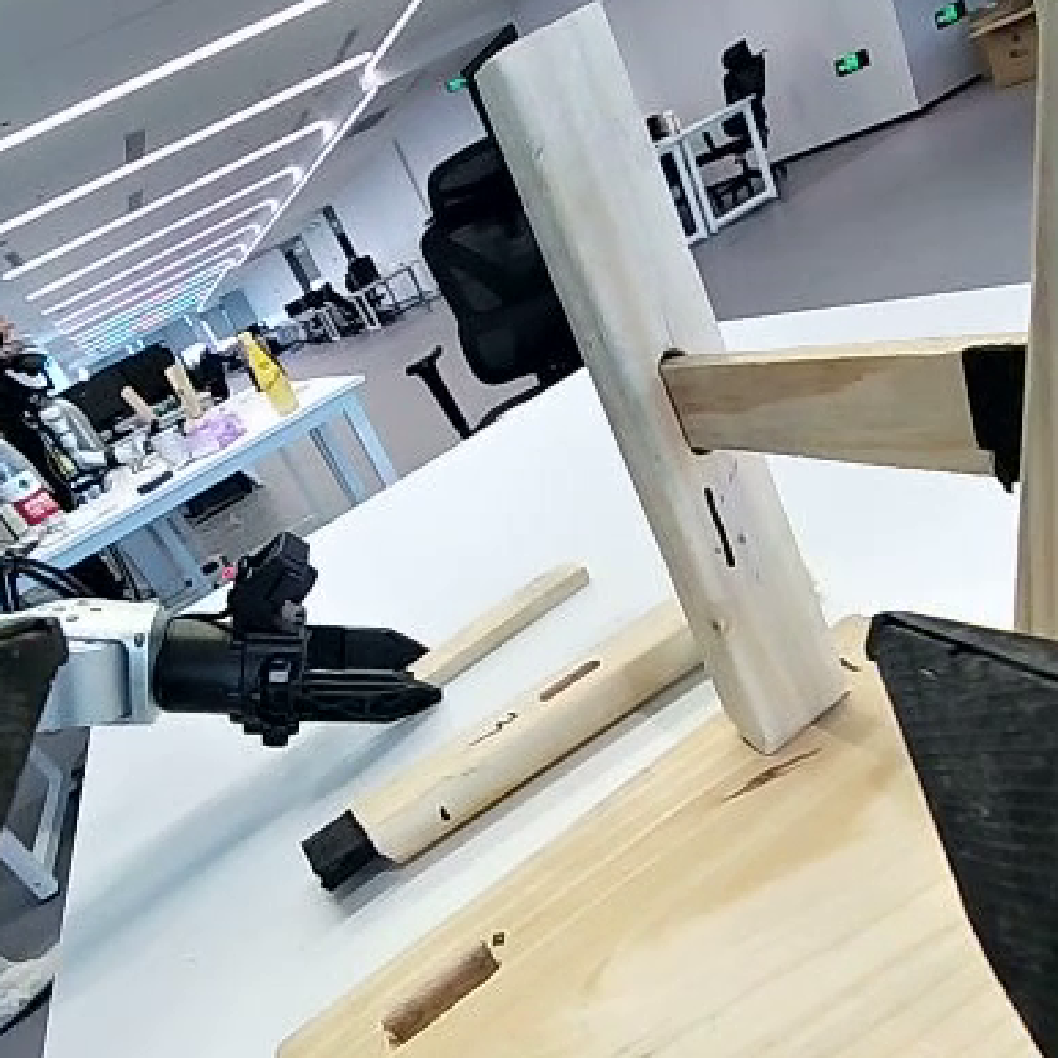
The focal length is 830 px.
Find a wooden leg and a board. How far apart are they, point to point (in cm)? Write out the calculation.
Wooden leg: pixel (557, 91), depth ≈ 21.7 cm
Board: pixel (738, 1007), depth ≈ 20.6 cm
Difference in the image plane ≈ 23.6 cm
Depth difference = 21.7 − 20.6 = 1.1 cm
Distance = √(difference in the image plane² + depth difference²) = √(23.6² + 1.1²) = 23.6 cm
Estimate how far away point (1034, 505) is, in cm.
14.2
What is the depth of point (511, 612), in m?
0.472
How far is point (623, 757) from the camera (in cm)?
33.3
